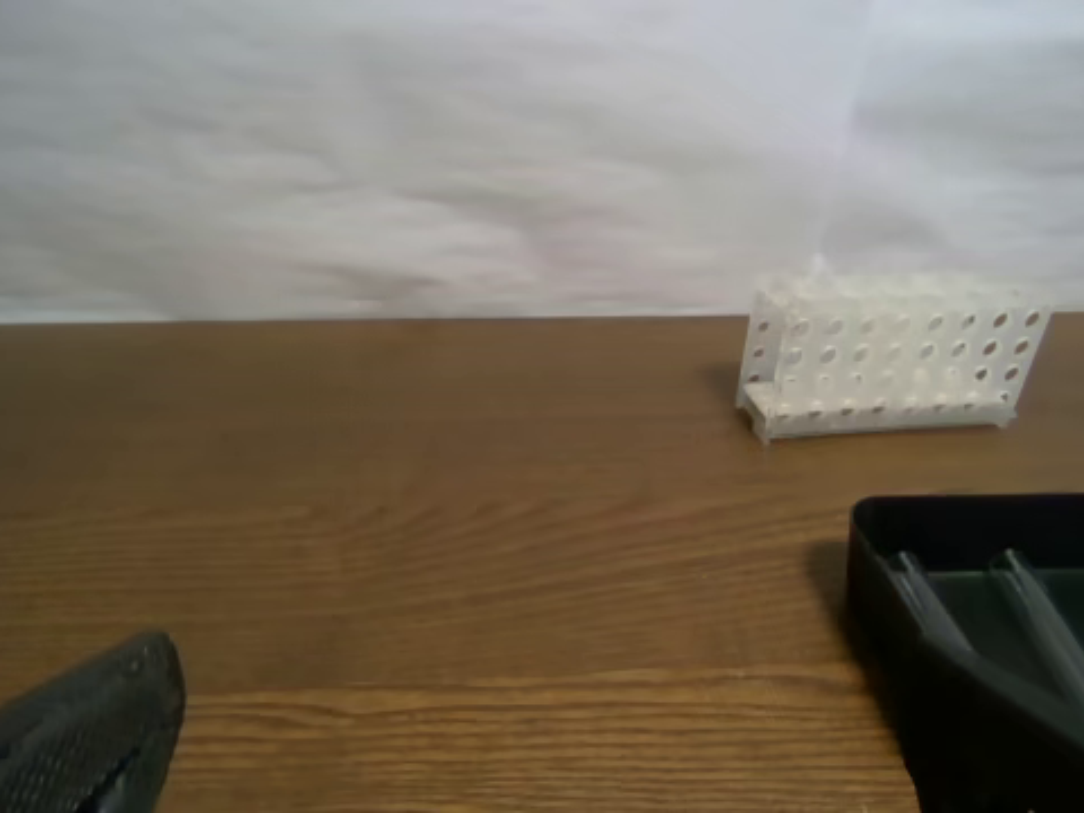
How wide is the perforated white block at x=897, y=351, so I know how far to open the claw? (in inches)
3.9 inches.
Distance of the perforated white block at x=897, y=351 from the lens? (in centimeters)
45.1 centimeters.
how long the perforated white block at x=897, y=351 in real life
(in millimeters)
184 millimeters.
